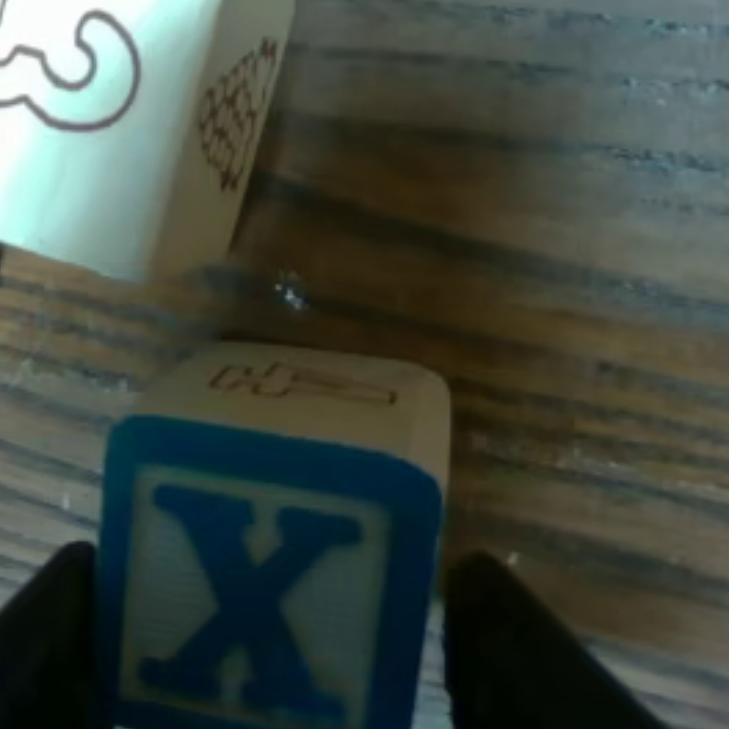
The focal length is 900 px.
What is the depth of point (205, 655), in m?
0.079
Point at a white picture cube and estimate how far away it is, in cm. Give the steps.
Location: (283, 445)
Endpoints: (103, 532), (435, 571)
Span in pixels = √((435 - 103)² + (571 - 532)²) = 334 px
Actual span ≈ 2.9 cm
Distance from the camera = focal length × actual span / span in pixels = 900 × 2.9 / 334 = 7.8 cm
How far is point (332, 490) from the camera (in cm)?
7.5
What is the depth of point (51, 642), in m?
0.071
